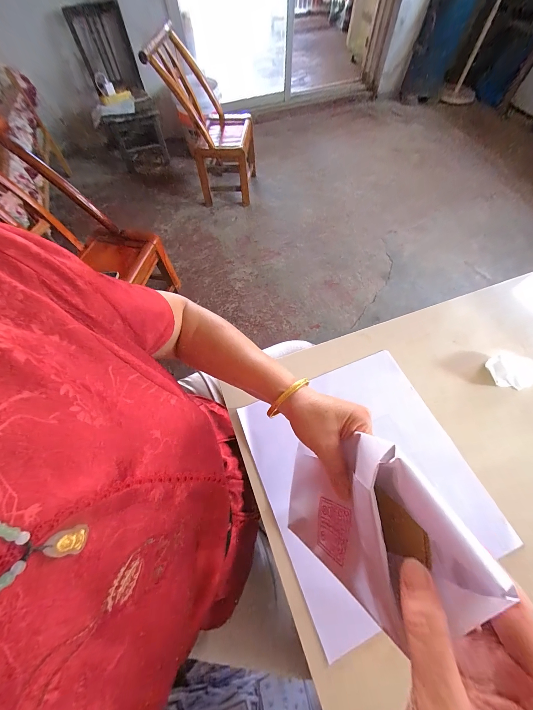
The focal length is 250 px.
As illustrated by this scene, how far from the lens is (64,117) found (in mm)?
1508

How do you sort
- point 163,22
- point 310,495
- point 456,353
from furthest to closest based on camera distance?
point 163,22
point 456,353
point 310,495

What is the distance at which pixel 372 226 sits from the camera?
1.69m

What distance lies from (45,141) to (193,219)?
0.84 meters

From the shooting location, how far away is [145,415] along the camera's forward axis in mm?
225

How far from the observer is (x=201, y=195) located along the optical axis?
5.262 ft

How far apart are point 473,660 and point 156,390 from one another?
0.29m

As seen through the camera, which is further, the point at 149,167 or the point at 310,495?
the point at 149,167

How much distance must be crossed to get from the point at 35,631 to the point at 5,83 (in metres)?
2.23

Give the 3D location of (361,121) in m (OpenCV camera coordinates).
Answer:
(0.753, -1.847, 2.013)

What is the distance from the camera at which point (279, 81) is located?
1765 mm

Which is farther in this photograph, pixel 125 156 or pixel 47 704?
pixel 125 156

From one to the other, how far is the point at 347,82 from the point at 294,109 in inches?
21.62

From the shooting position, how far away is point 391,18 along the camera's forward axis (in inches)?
67.69

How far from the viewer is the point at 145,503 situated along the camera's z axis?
0.650 ft

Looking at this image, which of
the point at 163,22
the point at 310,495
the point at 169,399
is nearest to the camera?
the point at 169,399

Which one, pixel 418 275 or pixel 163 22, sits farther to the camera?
pixel 418 275

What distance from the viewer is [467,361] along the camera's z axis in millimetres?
488

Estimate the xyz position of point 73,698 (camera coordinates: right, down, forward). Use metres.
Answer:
(-0.104, 0.184, 0.137)

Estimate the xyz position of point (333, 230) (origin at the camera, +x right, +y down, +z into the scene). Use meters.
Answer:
(0.427, -0.797, 1.637)

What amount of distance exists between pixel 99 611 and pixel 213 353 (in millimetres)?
246

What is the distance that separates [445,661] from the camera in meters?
0.12

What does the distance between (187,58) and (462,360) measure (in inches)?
70.29
